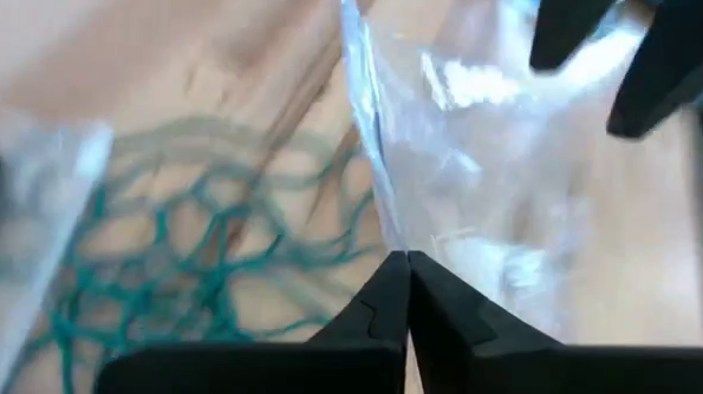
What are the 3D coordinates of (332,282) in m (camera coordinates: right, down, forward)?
(-0.009, 0.041, 0.182)

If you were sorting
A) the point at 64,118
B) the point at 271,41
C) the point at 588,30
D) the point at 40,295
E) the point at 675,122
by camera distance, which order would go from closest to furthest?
1. the point at 588,30
2. the point at 40,295
3. the point at 64,118
4. the point at 271,41
5. the point at 675,122

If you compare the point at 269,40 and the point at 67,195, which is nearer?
the point at 67,195

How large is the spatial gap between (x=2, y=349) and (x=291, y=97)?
0.169 meters

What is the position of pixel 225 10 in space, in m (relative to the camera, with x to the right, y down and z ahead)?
(-0.080, -0.119, 0.247)

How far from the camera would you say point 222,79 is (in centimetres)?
22.1

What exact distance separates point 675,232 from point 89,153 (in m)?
0.350

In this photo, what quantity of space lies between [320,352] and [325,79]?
224mm

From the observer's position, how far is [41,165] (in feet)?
0.550

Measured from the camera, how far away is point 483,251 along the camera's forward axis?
210mm

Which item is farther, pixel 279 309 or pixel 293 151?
pixel 293 151

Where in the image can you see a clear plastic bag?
(479,191)

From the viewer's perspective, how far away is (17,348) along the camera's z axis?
0.455ft

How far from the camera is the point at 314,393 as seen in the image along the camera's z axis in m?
0.035

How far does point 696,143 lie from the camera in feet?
0.999

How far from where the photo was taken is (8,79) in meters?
0.191

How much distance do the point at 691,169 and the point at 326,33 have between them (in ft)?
0.976

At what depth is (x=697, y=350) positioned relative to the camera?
0.033 meters
